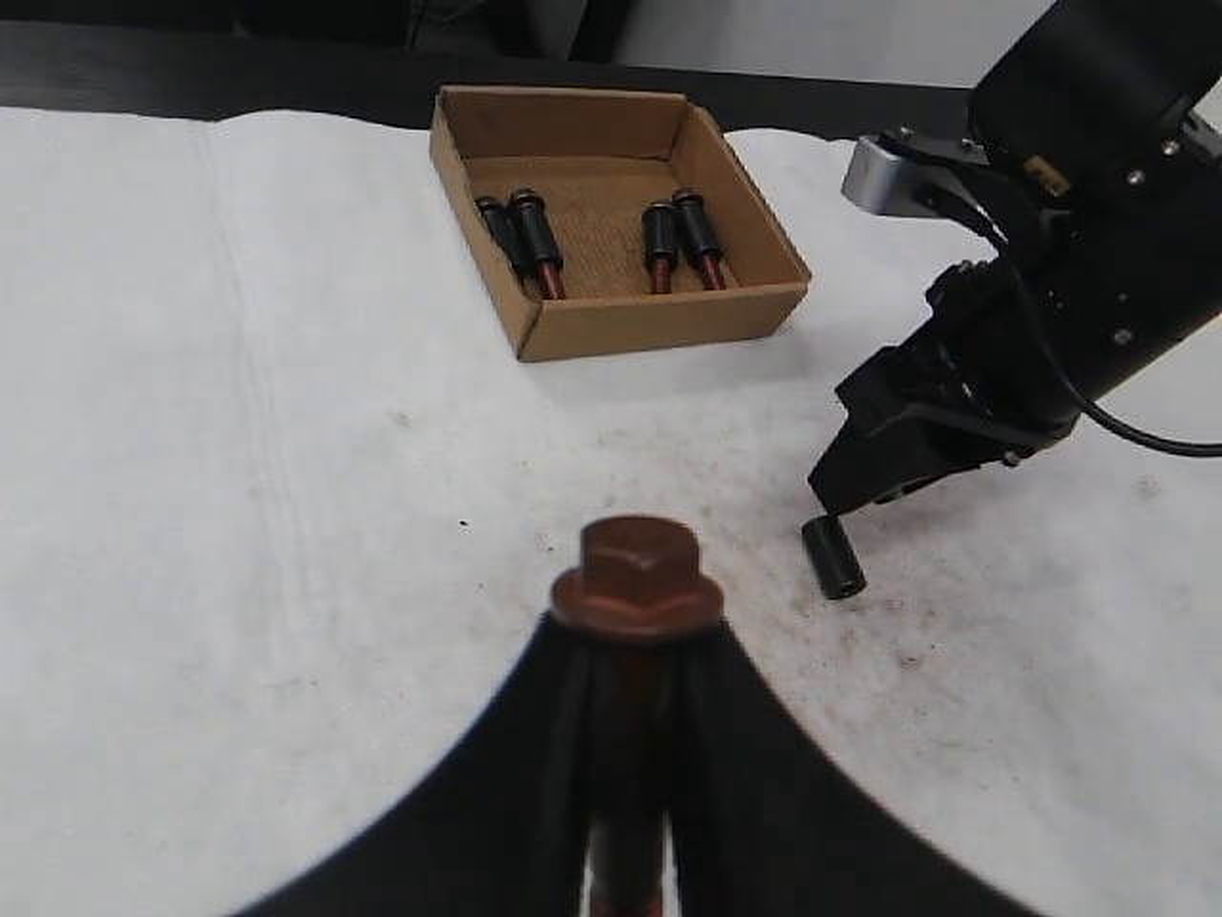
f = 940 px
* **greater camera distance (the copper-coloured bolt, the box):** the box
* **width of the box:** 6.6 inches
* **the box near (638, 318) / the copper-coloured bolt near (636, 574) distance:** 13.6 inches
